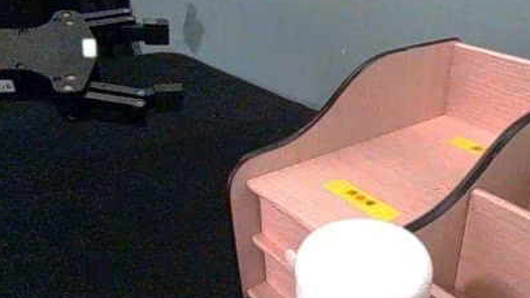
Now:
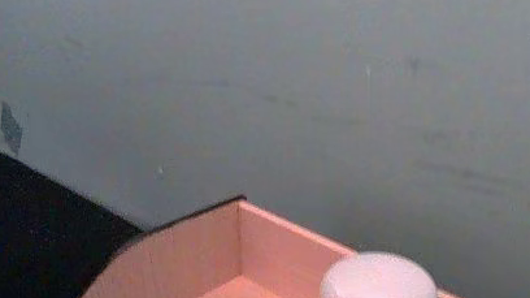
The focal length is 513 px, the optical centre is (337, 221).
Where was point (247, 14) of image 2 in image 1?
out of view
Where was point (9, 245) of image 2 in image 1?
[208, 115]
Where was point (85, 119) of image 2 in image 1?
[271, 9]
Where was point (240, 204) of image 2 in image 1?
[456, 44]
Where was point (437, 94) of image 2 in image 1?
out of view
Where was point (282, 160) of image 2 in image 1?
[475, 26]
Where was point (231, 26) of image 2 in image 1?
out of view
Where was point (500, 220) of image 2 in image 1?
out of view
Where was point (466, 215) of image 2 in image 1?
out of view
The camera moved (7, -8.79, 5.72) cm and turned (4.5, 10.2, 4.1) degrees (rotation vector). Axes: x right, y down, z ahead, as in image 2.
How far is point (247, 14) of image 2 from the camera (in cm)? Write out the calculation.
In image 1: out of view, so can't triangulate
Estimated depth ≈ 36.6 cm
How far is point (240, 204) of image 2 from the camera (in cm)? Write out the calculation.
In image 1: (456, 44)
Lens distortion: small
Without the rotation = (456, 44) rotated by (-4.5, -10.2, -4.1) degrees = (350, 87)
Parallax in y = 87 - 204 = -117 px
Pixels from centre = 87 - 221 = -134 px
Depth = (focal length * move down - pixels from centre * move ahead) / parallax = (513 * (-8.79) - (-134) * 5.72) / (-117) = (-4509.27 - (-766.48)) / (-117) = -3742.79 / (-117) = 32.0 cm
